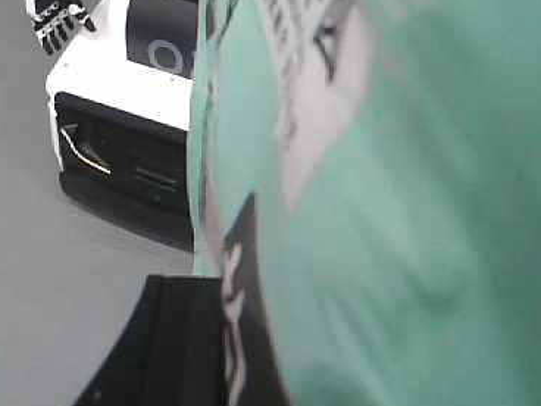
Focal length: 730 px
Q: Guess how far the mint-green printed plastic pouch located at (428,99) is from the lens. Give it in centimetres. Answer in JSON.
A: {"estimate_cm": 9.6}
Q: What depth does the camera see the surface at (412,194) at, in centimetres? Answer in JSON.
A: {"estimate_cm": 9.2}
Q: Identify the one closer to the camera: the surface at (128,291) or the surface at (382,178). Answer in JSON.
A: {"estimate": "surface at (382,178)"}
Q: I'd like the distance from the camera to the surface at (91,399). Give it in centimetres. Answer in JSON.
A: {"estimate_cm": 9.6}
Q: What's the as-the-crow-flies distance from the surface at (382,178) to the mint-green printed plastic pouch located at (428,99), in centimetres? Answer in JSON.
A: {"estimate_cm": 1.3}
Q: How far does the surface at (341,392) lie from the point of view of this shot, in centimetres? Answer in JSON.
A: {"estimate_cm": 9.1}
Q: How far back from the lens is the surface at (218,178), in centimetres? Answer in JSON.
A: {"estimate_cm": 11.0}
Q: What is the direct line distance between the surface at (218,178) and the surface at (412,194), in centimetres? Answer in JSON.
A: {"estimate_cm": 3.1}
